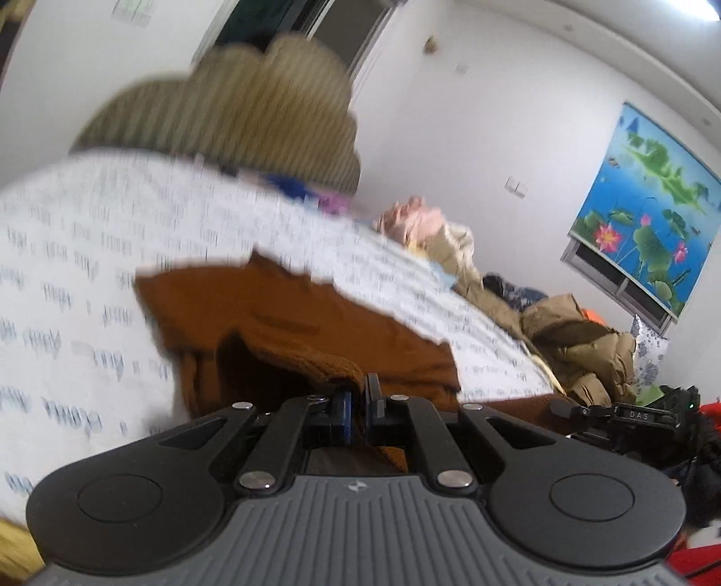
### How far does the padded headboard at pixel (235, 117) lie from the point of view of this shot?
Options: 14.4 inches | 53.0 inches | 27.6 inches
53.0 inches

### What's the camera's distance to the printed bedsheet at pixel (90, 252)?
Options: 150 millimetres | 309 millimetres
309 millimetres

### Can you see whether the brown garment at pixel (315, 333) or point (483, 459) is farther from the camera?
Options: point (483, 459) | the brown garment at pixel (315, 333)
the brown garment at pixel (315, 333)

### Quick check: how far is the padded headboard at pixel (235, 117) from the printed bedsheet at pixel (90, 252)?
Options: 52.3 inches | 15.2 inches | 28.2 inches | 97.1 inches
52.3 inches

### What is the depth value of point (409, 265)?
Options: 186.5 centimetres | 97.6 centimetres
97.6 centimetres

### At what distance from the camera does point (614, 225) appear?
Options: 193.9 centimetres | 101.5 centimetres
193.9 centimetres

